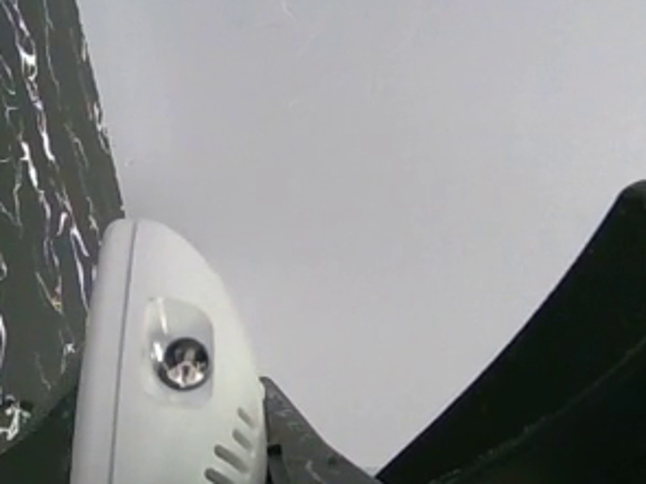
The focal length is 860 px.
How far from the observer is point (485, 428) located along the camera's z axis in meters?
0.155

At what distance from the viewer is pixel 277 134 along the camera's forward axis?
2.368 ft

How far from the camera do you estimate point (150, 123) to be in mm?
721

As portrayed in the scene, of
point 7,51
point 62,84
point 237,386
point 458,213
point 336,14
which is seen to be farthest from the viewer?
point 458,213

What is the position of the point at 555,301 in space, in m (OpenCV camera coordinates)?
(0.038, 0.010, 0.149)

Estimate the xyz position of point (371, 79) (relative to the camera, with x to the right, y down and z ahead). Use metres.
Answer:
(0.036, -0.129, 0.705)

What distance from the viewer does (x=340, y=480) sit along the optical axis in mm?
95

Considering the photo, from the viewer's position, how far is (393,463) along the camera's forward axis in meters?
0.168

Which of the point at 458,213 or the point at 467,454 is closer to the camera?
the point at 467,454

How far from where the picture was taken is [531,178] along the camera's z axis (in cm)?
72.4

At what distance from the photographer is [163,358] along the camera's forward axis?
0.271ft

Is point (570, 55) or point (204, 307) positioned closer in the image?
point (204, 307)

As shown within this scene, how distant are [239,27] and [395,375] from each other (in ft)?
1.097

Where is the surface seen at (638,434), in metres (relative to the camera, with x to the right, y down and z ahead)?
(0.053, 0.033, 0.154)

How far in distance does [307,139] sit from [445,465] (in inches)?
22.76

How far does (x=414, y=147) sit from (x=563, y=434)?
0.587 metres

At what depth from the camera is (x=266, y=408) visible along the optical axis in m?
0.123

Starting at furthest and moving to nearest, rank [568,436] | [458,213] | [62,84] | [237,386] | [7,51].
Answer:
[458,213] > [62,84] > [7,51] > [568,436] > [237,386]

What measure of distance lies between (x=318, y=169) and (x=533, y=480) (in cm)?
58.4

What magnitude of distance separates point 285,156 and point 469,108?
0.497 feet

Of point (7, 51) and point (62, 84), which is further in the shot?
point (62, 84)

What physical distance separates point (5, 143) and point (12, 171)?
17 millimetres

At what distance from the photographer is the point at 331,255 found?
0.753m
